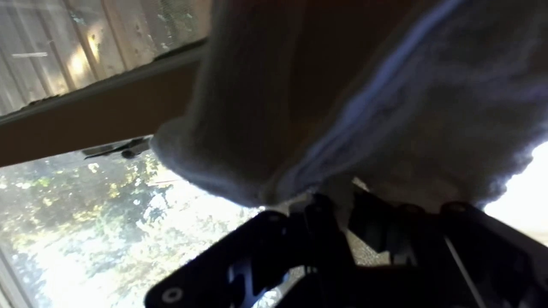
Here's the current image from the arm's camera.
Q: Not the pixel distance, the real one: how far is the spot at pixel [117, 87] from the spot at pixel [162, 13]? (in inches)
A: 73.5 in.
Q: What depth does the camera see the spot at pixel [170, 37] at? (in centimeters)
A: 179.4 cm.
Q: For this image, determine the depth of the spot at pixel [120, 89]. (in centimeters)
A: 16.0 cm.
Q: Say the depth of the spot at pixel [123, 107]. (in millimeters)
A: 163 mm.
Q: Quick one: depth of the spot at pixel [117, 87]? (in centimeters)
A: 16.1 cm.
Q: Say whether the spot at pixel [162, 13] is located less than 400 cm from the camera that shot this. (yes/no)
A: Yes.
